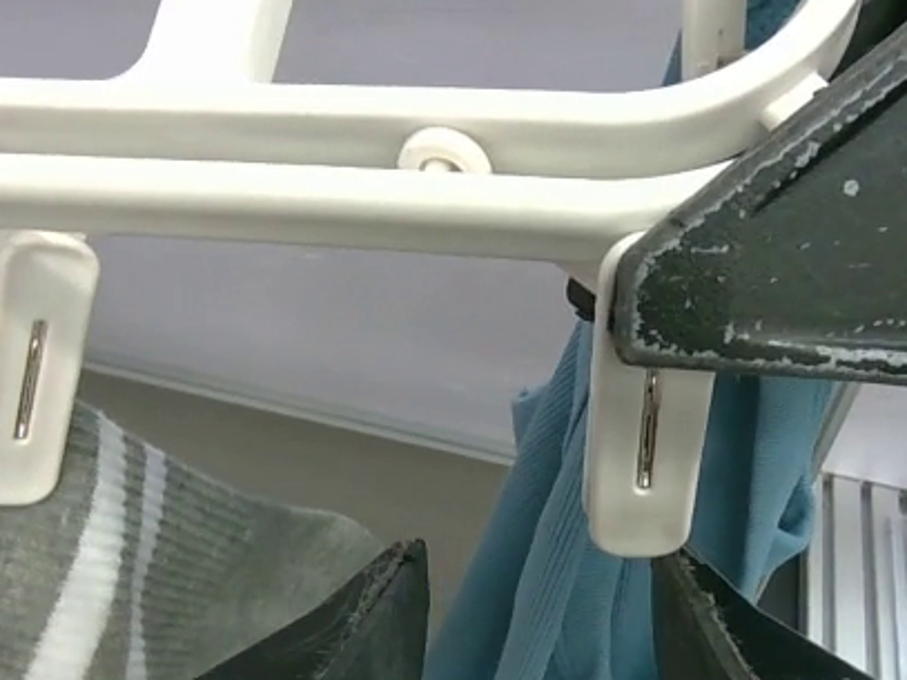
Prompt: How far is the white clip @ (41, 273) laterally from where the fingertips are (cm)?
Response: left: 7.4

Prompt: How much further along its pointing direction must the tool tip go to reach the level of the white clip @ (41, 273) (cm)? Digits only.
Response: 2.0

